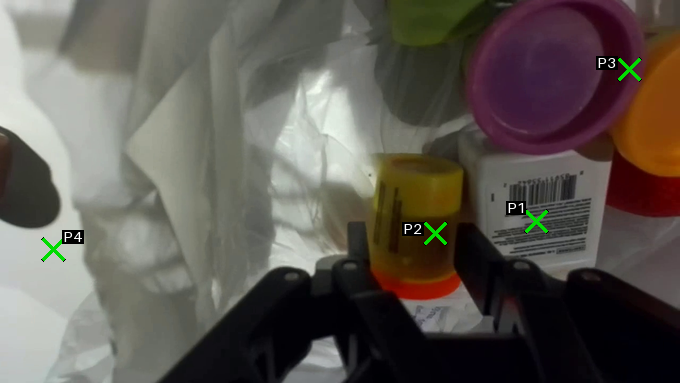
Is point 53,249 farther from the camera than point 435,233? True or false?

true

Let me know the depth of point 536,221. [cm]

17.0 cm

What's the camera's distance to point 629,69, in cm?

11.8 cm

